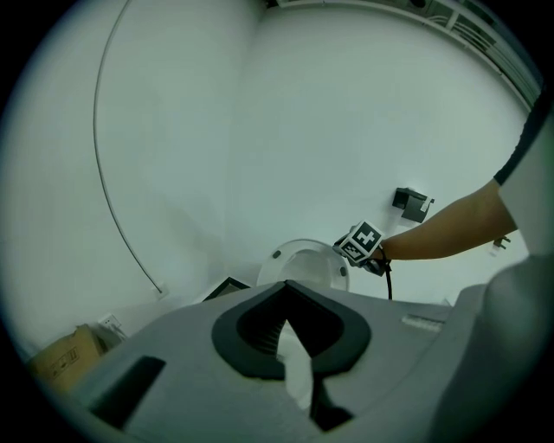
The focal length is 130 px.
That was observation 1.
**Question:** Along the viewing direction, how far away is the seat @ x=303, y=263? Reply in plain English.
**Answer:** That's 48.0 cm.

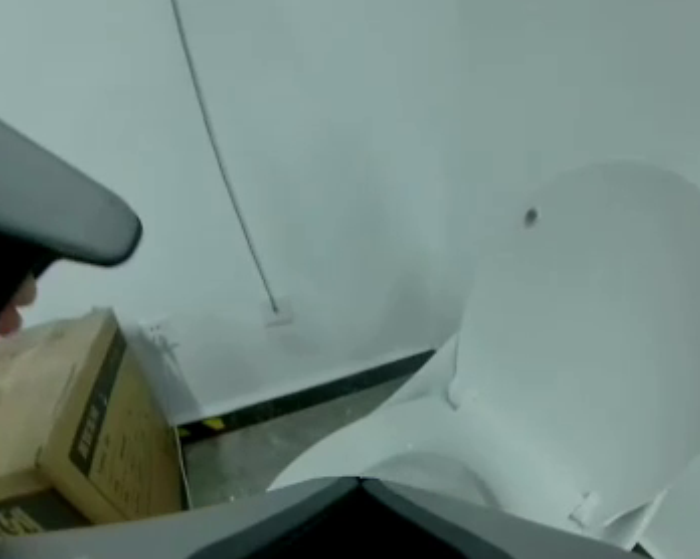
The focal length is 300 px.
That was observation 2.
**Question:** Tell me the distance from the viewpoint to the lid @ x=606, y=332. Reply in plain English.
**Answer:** The camera is 27.7 cm from the lid @ x=606, y=332.

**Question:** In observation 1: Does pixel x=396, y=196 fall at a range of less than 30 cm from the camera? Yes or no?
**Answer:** No.

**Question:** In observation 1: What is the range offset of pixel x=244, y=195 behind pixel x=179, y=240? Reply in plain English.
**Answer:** 20.9 cm.

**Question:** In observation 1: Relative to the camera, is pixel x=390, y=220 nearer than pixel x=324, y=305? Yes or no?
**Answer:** No.

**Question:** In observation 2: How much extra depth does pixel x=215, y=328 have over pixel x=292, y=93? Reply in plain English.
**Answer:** My estimate is 12.4 cm.

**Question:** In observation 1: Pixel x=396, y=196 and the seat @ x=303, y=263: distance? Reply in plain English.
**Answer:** Looks like 56.2 cm.

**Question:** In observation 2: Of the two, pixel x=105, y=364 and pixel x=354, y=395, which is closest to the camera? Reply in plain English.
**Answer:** pixel x=105, y=364

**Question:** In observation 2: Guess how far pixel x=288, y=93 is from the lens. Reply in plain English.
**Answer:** Its depth is about 67.7 cm.

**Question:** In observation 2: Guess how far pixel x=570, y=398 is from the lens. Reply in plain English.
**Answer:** That's 30.4 cm.

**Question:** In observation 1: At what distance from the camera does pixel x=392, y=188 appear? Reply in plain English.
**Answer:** 51.5 cm.

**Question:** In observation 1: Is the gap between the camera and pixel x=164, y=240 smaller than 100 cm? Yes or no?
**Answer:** Yes.

